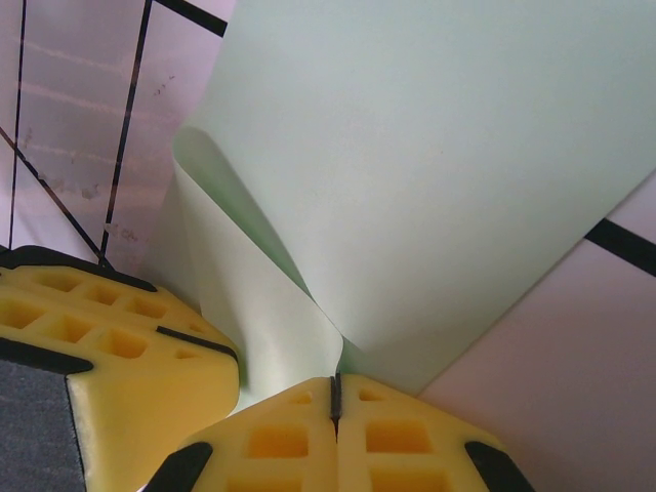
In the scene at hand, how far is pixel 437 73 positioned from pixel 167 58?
0.09m

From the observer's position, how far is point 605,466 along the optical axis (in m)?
0.07

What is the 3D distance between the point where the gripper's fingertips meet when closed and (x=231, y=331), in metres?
0.04

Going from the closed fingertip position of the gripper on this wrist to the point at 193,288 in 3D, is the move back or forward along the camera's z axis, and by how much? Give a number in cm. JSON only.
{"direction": "forward", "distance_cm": 3.6}

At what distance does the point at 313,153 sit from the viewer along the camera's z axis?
9.3cm

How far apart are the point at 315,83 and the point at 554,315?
67 millimetres

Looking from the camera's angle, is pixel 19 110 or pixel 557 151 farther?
pixel 19 110

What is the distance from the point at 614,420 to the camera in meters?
0.06

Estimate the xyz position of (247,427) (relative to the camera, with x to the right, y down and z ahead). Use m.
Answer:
(-0.014, 0.030, 0.069)

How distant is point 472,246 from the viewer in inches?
2.91

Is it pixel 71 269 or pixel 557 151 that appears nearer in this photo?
pixel 557 151

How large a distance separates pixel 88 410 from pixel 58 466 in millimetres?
15

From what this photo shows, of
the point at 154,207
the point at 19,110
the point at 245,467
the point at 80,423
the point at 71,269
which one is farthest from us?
the point at 19,110

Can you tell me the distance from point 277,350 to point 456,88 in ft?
0.25

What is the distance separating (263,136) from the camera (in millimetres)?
102

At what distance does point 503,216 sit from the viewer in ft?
0.23

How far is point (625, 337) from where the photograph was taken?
2.42 inches

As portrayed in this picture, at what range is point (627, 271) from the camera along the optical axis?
6.0 centimetres

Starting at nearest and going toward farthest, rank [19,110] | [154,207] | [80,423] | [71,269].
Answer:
[80,423]
[71,269]
[154,207]
[19,110]

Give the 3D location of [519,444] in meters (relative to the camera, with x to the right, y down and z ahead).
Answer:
(0.035, 0.035, 0.073)

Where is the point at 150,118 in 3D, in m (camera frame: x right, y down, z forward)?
(-0.058, -0.043, 0.131)

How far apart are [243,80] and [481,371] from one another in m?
0.09

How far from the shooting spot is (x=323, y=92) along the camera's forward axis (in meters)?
0.09

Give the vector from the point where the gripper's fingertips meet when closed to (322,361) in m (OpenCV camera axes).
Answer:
(-0.003, -0.007, 0.007)

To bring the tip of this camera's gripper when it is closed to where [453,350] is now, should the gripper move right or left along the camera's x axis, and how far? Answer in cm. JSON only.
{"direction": "right", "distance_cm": 2.2}

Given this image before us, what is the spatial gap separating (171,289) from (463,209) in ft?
0.34

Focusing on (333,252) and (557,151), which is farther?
(333,252)
